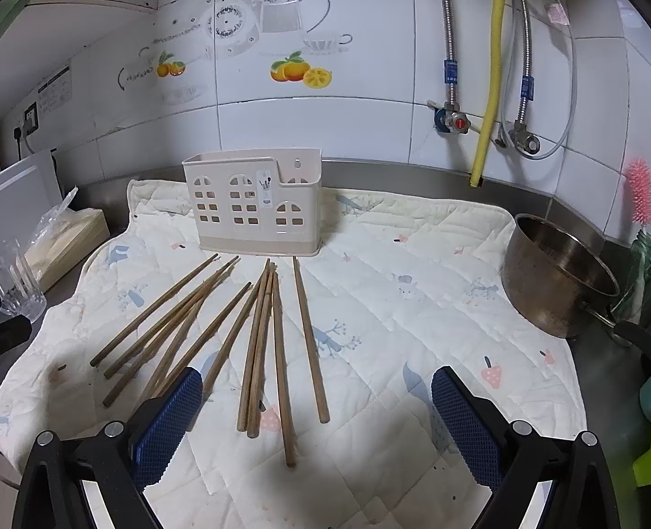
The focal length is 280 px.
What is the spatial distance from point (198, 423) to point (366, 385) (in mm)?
146

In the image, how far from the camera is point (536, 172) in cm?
41.4

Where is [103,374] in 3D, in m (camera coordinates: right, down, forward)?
(-0.232, 0.108, 0.212)

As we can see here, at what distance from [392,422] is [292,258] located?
0.861ft

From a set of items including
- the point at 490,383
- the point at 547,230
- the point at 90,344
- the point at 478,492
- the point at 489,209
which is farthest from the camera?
the point at 489,209

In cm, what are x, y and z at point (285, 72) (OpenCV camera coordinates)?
(-6.1, -31.7, 38.5)

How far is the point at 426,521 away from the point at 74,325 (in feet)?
1.437

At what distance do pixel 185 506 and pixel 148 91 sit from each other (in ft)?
2.058

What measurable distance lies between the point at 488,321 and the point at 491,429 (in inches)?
10.71

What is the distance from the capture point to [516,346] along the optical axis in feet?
0.846

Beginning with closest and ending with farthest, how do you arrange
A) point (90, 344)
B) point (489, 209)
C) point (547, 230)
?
point (90, 344)
point (547, 230)
point (489, 209)

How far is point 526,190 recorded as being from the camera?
1.367 ft

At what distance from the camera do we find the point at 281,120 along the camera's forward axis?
0.432 m

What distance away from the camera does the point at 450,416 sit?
0.087 metres

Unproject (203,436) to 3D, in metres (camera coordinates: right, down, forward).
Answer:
(-0.095, 0.132, 0.176)

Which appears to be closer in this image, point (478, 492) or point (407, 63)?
point (478, 492)

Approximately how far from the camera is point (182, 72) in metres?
0.381

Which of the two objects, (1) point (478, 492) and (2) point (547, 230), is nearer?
(1) point (478, 492)

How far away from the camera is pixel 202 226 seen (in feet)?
1.319

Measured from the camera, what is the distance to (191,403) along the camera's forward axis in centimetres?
8.8

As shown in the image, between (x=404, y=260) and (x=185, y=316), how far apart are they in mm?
300

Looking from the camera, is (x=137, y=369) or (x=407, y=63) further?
(x=407, y=63)

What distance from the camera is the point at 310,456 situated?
0.558 feet
